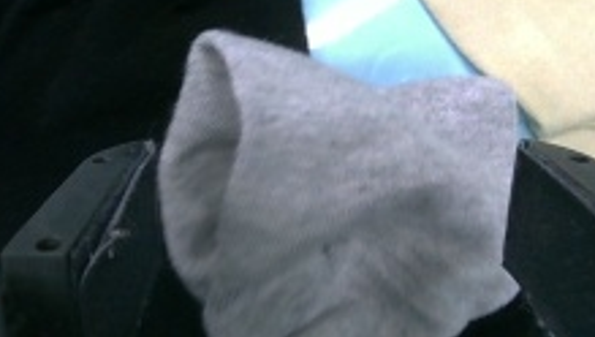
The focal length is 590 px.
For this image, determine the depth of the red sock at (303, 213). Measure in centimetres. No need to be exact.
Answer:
Not in this picture
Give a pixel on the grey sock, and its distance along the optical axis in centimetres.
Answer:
(332, 213), 11 cm
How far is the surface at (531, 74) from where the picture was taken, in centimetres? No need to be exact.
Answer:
16
